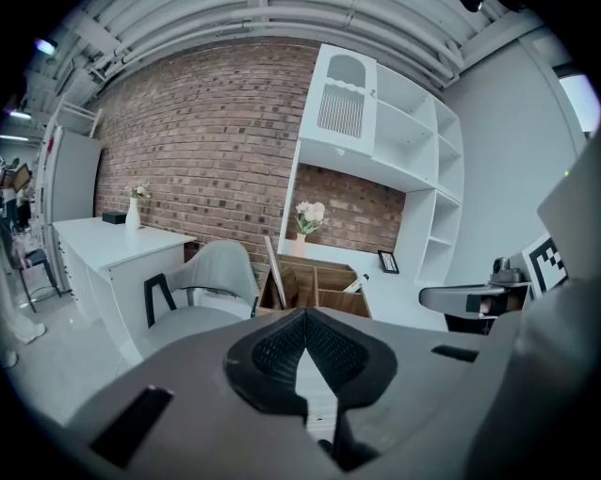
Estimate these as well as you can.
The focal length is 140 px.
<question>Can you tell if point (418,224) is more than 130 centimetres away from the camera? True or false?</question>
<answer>False</answer>
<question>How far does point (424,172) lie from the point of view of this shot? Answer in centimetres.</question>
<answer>Maybe 59.1 centimetres.</answer>
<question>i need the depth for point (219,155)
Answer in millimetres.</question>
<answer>Its depth is about 737 millimetres.</answer>
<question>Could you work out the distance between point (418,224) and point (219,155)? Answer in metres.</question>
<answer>Approximately 1.235 metres.</answer>
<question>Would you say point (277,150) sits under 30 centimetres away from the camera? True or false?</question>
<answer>False</answer>
